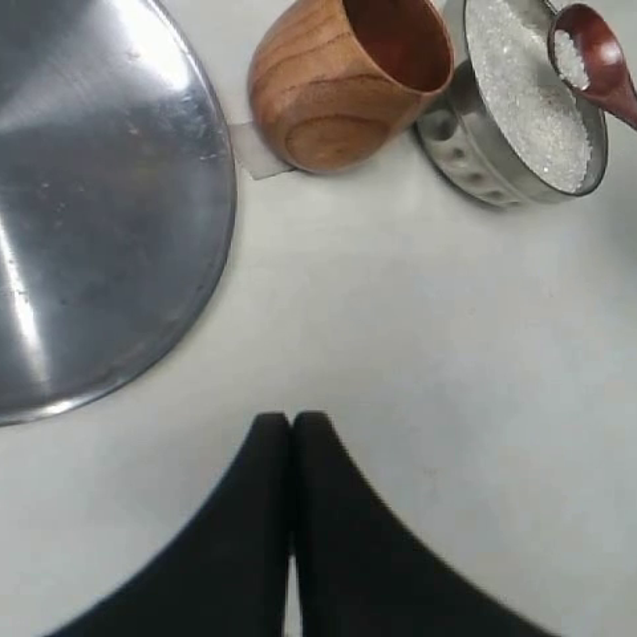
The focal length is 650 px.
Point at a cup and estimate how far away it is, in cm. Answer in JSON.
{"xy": [345, 72], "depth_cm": 26.2}
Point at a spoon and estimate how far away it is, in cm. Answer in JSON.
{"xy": [611, 89], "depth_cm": 38.3}
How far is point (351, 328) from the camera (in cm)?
31.9
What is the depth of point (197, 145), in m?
0.277
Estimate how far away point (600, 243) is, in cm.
50.7
